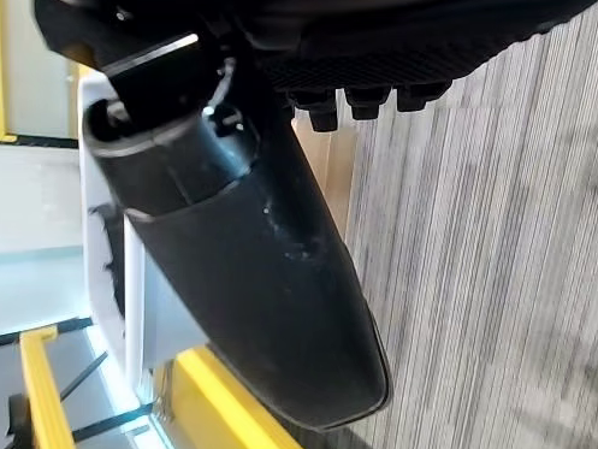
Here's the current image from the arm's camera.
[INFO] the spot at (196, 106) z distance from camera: 6 cm
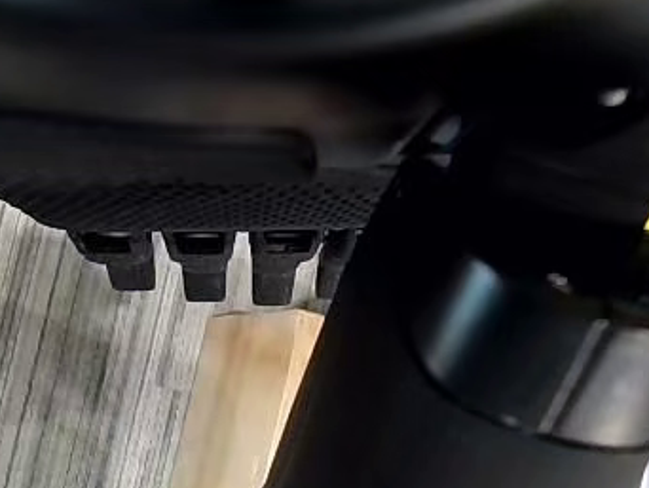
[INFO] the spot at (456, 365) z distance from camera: 7 cm
